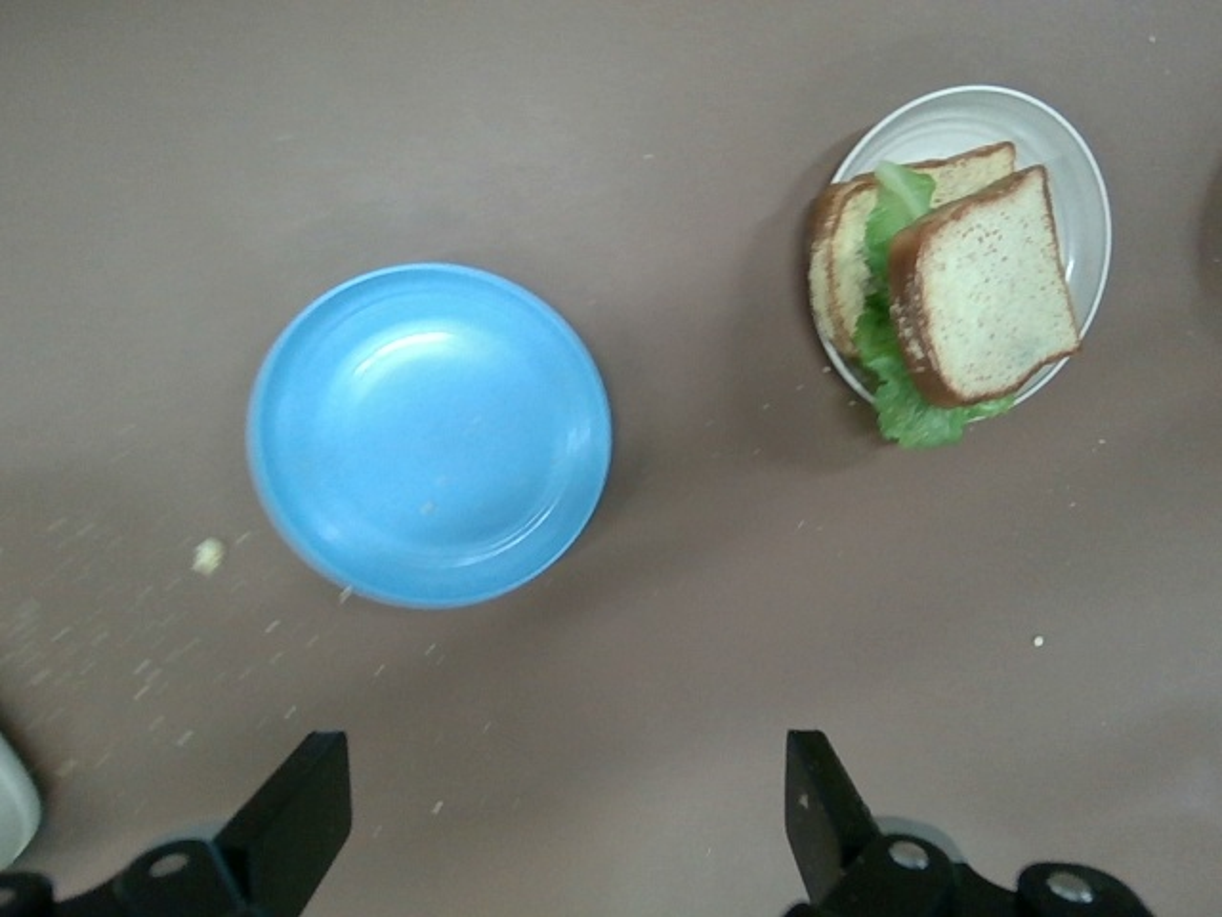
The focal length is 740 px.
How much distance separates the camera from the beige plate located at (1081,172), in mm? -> Roughly 449 mm.
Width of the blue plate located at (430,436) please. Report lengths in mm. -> Roughly 203 mm.
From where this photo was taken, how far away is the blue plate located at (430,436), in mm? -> Roughly 435 mm.
